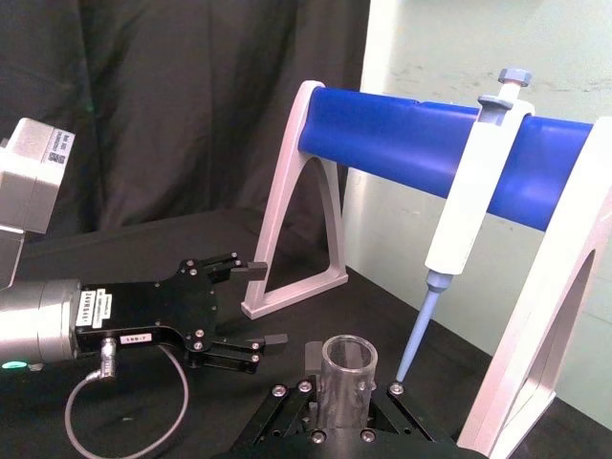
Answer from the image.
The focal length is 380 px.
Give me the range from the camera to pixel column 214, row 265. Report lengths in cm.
about 33.3 cm

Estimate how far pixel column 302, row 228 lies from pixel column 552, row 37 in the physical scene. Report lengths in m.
about 0.582 m

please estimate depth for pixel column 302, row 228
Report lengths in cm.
about 90.0 cm

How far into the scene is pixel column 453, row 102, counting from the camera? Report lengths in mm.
about 711 mm

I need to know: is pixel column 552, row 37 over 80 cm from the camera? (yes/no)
no

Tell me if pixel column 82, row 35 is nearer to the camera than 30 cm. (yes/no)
no

